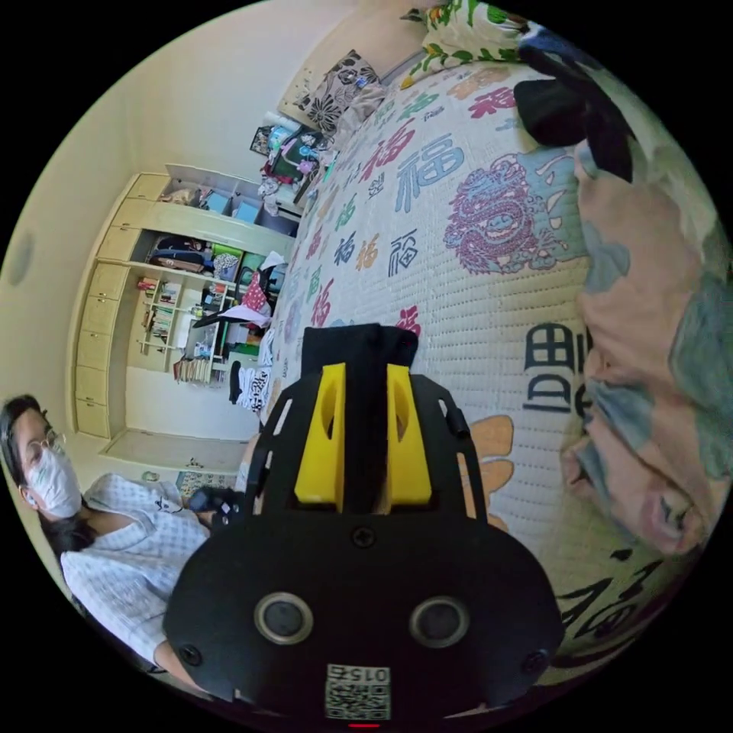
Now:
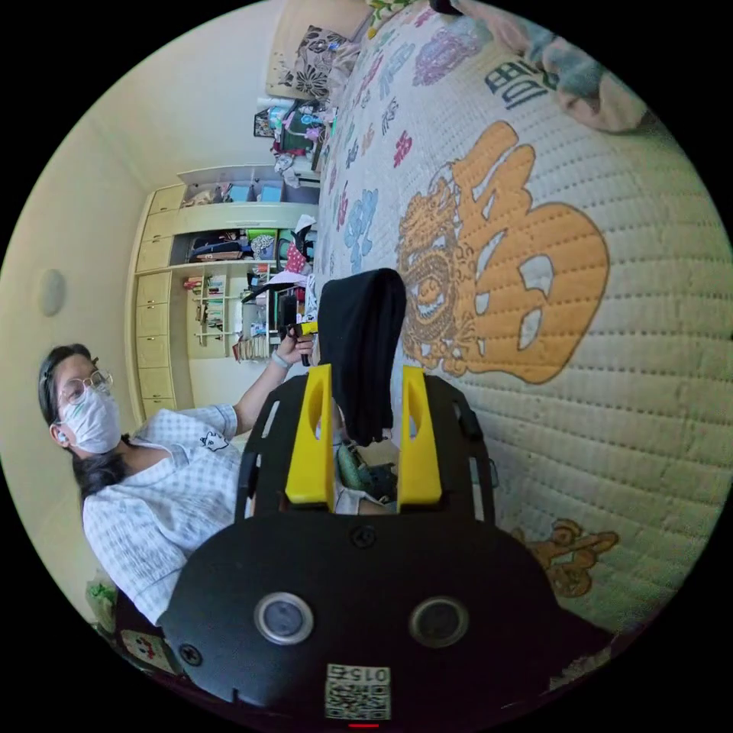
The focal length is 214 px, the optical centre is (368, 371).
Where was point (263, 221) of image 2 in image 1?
[232, 239]
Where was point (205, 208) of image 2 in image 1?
[180, 209]
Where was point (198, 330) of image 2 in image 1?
[141, 336]
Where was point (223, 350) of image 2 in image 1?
[163, 364]
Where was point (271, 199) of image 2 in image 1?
[245, 218]
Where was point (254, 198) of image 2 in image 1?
[230, 213]
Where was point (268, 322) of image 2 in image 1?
[214, 346]
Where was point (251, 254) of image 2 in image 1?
[212, 271]
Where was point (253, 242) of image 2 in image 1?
[216, 258]
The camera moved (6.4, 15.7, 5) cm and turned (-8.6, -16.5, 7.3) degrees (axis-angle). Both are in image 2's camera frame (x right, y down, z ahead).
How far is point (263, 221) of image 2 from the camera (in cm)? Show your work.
In image 1: (232, 239)
Lens distortion: too large to triangulate
Depth ≈ 211.4 cm
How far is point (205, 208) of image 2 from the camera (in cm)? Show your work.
In image 1: (180, 209)
Lens distortion: too large to triangulate
Depth ≈ 182.0 cm
